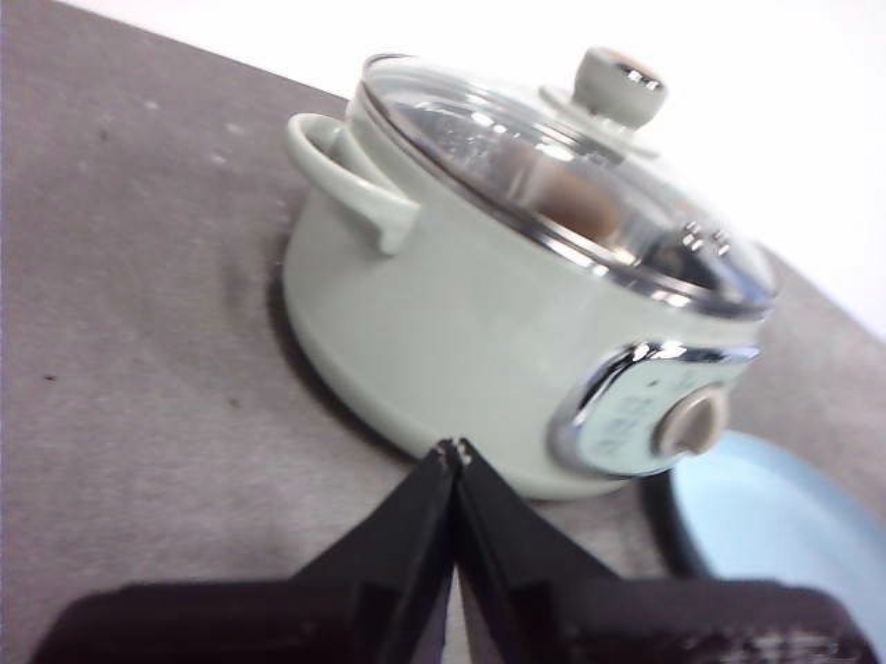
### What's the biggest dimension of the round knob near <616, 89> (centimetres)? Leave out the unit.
4.2

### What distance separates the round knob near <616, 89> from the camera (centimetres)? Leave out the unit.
29.4

